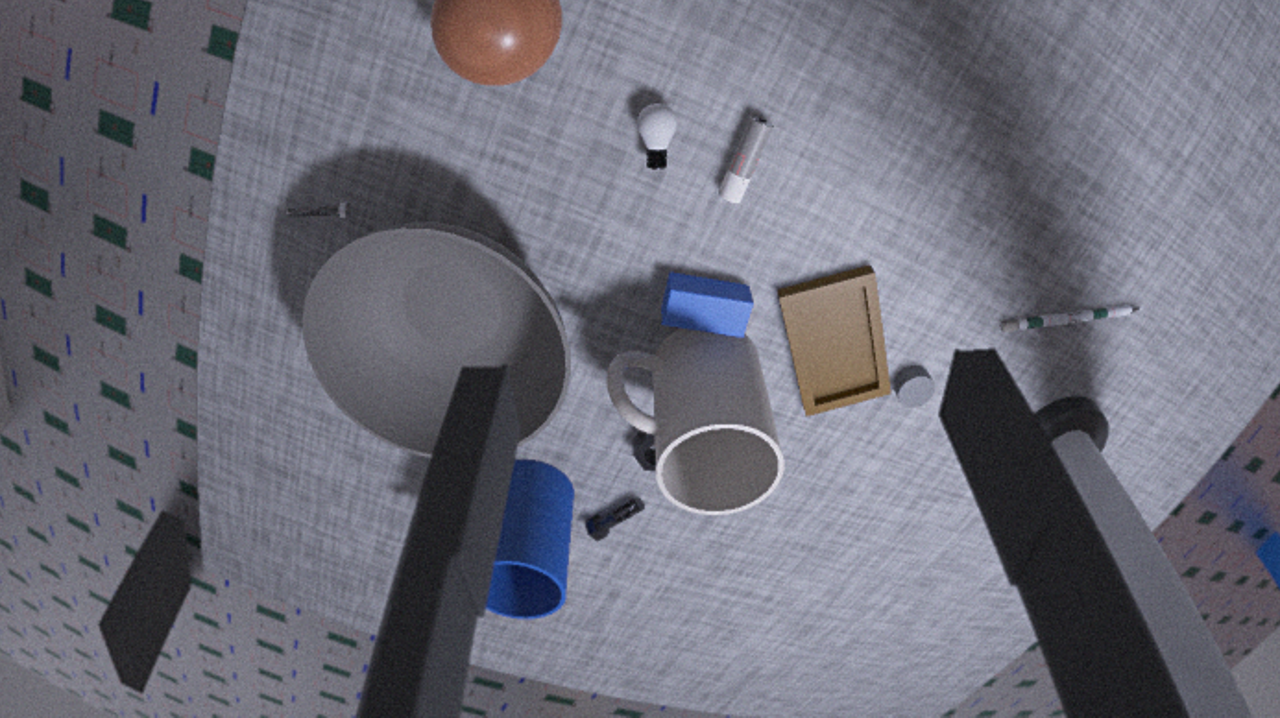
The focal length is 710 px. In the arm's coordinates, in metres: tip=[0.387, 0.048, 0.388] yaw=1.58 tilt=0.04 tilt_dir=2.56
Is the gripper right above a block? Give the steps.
Block: pixel (706, 305)
Where the gripper would land: (669, 43)
Error right in the picture ≈ 0.018 m
Error up in the picture ≈ -0.154 m
Picture right, in the arm's axes = (cos(yaw), sin(yaw)) = (cos(1.58), sin(1.58)) = (-0.009, 1.000)
Picture up, in the arm's axes = (-sin(yaw), cos(yaw)) = (-1.000, -0.009)
Move = error right · picture right + error up · picture up = 0.018 · (-0.009, 1.000) + (-0.154) · (-1.000, -0.009) = (0.154, 0.019) m
New position = tip + move = (0.387, 0.048) + (0.154, 0.019) = (0.541, 0.067) m
Length of the move = √(0.154² + 0.019²) = 0.155 m
Lined up (within 0.02 m)? 0.155 ≥ 0.02, so no
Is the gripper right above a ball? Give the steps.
Ball: pixel (495, 21)
Where the gripper would land: (669, 43)
Error right in the picture ≈ -0.081 m
Error up in the picture ≈ 0.028 m
Picture right, in the arm's axes = (cos(yaw), sin(yaw)) = (cos(1.58), sin(1.58)) = (-0.009, 1.000)
Picture up, in the arm's axes = (-sin(yaw), cos(yaw)) = (-1.000, -0.009)
Move = error right · picture right + error up · picture up = -0.081 · (-0.009, 1.000) + 0.028 · (-1.000, -0.009) = (-0.027, -0.081) m
New position = tip + move = (0.387, 0.048) + (-0.027, -0.081) = (0.360, -0.033) m
Length of the move = √((-0.027)² + (-0.081)²) = 0.085 m
Lined up (within 0.02 m)? 0.085 ≥ 0.02, so no
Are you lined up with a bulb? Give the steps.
Bulb: pixel (656, 133)
Where the gripper would land: (669, 43)
Error right in the picture ≈ -0.008 m
Error up in the picture ≈ -0.045 m
Picture right, in the arm's axes = (cos(yaw), sin(yaw)) = (cos(1.58), sin(1.58)) = (-0.009, 1.000)
Picture up, in the arm's axes = (-sin(yaw), cos(yaw)) = (-1.000, -0.009)
Move = error right · picture right + error up · picture up = -0.008 · (-0.009, 1.000) + (-0.045) · (-1.000, -0.009) = (0.045, -0.008) m
New position = tip + move = (0.387, 0.048) + (0.045, -0.008) = (0.432, 0.040) m
Length of the move = √(0.045² + (-0.008)²) = 0.046 m
Lined up (within 0.02 m)? 0.046 ≥ 0.02, so no
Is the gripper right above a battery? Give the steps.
Battery: pixel (745, 159)
Where the gripper would land: (669, 43)
Error right in the picture ≈ 0.040 m
Error up in the picture ≈ -0.064 m
Picture right, in the arm's axes = (cos(yaw), sin(yaw)) = (cos(1.58), sin(1.58)) = (-0.009, 1.000)
Picture up, in the arm's axes = (-sin(yaw), cos(yaw)) = (-1.000, -0.009)
Move = error right · picture right + error up · picture up = 0.040 · (-0.009, 1.000) + (-0.064) · (-1.000, -0.009) = (0.064, 0.041) m
New position = tip + move = (0.387, 0.048) + (0.064, 0.041) = (0.451, 0.089) m
Length of the move = √(0.064² + 0.041²) = 0.076 m
Lined up (within 0.02 m)? 0.076 ≥ 0.02, so no
